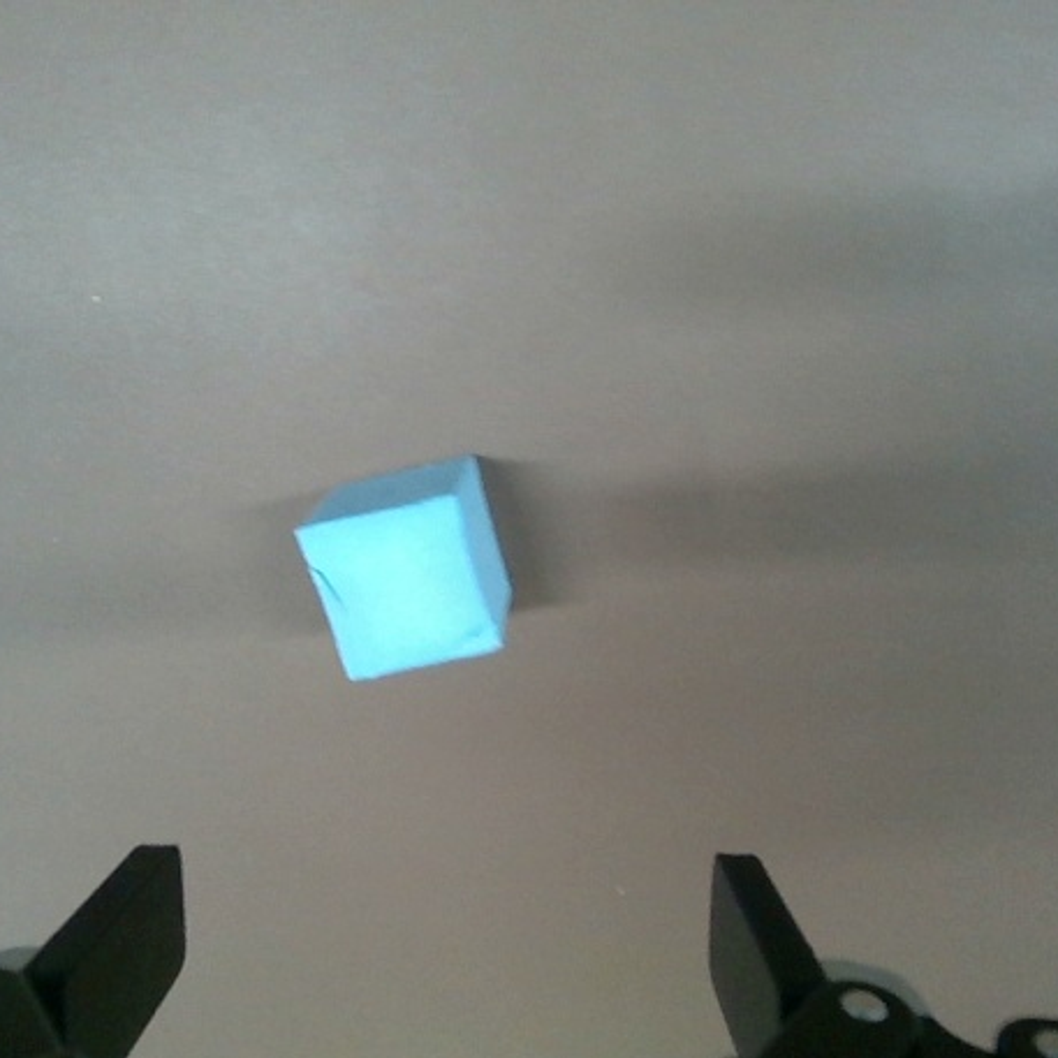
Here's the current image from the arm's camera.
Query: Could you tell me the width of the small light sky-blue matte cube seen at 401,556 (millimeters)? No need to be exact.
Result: Approximately 72 millimetres.
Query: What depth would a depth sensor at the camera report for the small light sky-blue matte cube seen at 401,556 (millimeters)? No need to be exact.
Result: Approximately 316 millimetres.
